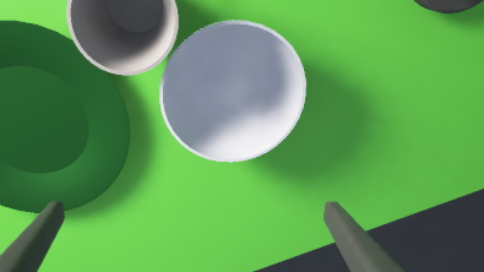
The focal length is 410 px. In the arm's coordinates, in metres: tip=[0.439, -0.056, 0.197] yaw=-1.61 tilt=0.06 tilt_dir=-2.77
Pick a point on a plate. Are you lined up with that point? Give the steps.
Plate: at (23, 117)
Going straight down, the gripper lands at: (187, 42)
Offset right in the picture: about -0.182 m
Offset up in the picture: about -0.086 m
Picture right, in the arm's axes = (cos(yaw), sin(yaw)) = (cos(-1.61), sin(-1.61)) = (-0.039, -0.999)
Picture up, in the arm's axes = (-sin(yaw), cos(yaw)) = (0.999, -0.039)
Move = offset right * picture right + offset up * picture up = -0.182 * (-0.039, -0.999) + (-0.086) * (0.999, -0.039) = (-0.079, 0.185) m
Target = tip + move = (0.439, -0.056) + (-0.079, 0.185) = (0.360, 0.129) m
Distance to move = sqrt((-0.079)^2 + 0.185^2) = 0.201 m
Lined up (within 0.02 m)? 0.201 >= 0.02, so no
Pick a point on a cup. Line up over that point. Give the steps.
Cup: at (121, 16)
Going straight down, the gripper lands at: (187, 42)
Offset right in the picture: about -0.064 m
Offset up in the picture: about 0.019 m
Picture right, in the arm's axes = (cos(yaw), sin(yaw)) = (cos(-1.61), sin(-1.61)) = (-0.039, -0.999)
Picture up, in the arm's axes = (-sin(yaw), cos(yaw)) = (0.999, -0.039)
Move = offset right * picture right + offset up * picture up = -0.064 * (-0.039, -0.999) + 0.019 * (0.999, -0.039) = (0.021, 0.063) m
Target = tip + move = (0.439, -0.056) + (0.021, 0.063) = (0.460, 0.007) m
Distance to move = sqrt(0.021^2 + 0.063^2) = 0.066 m
Lined up already (within 0.02 m)? 0.066 >= 0.02, so no
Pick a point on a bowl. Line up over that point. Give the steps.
Bowl: at (232, 91)
Going straight down, the gripper lands at: (187, 42)
Offset right in the picture: about 0.049 m
Offset up in the picture: about -0.059 m
Picture right, in the arm's axes = (cos(yaw), sin(yaw)) = (cos(-1.61), sin(-1.61)) = (-0.039, -0.999)
Picture up, in the arm's axes = (-sin(yaw), cos(yaw)) = (0.999, -0.039)
Move = offset right * picture right + offset up * picture up = 0.049 * (-0.039, -0.999) + (-0.059) * (0.999, -0.039) = (-0.061, -0.047) m
Target = tip + move = (0.439, -0.056) + (-0.061, -0.047) = (0.378, -0.103) m
Distance to move = sqrt((-0.061)^2 + (-0.047)^2) = 0.077 m
Lined up already (within 0.02 m)? 0.077 >= 0.02, so no
